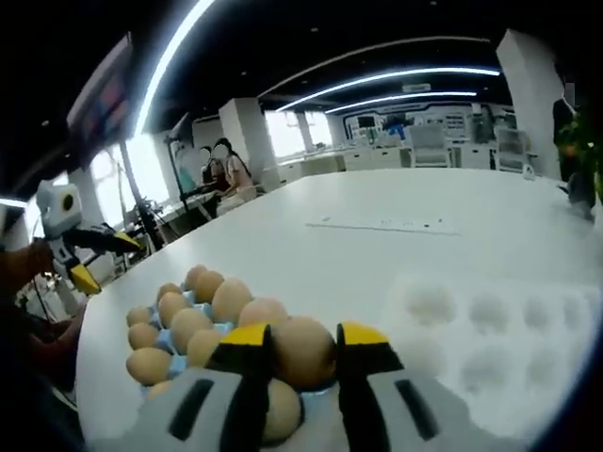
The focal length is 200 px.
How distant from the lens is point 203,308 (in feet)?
0.548

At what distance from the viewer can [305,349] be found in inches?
3.47

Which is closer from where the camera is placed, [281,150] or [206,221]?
[206,221]

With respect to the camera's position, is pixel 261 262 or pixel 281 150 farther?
pixel 281 150

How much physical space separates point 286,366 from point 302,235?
290 mm

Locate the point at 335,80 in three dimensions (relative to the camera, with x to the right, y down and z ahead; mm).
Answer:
(773, -3758, 3760)

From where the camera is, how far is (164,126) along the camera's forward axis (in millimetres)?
3231

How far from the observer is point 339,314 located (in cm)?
17.6

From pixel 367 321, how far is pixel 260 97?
520.0cm

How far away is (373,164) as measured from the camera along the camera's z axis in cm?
229.4

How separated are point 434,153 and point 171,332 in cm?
246.3

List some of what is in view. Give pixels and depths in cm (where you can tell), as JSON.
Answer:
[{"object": "white tray", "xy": [490, 330]}, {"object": "blue egg tray", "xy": [176, 361], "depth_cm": 10.6}]

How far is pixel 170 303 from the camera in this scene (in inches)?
6.31

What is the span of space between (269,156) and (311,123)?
2.315m

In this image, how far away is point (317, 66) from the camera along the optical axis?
283.2 centimetres

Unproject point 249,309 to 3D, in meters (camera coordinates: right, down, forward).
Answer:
(-0.043, 0.059, 0.141)

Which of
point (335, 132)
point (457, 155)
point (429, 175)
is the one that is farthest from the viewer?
point (335, 132)

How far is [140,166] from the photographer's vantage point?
294.4cm
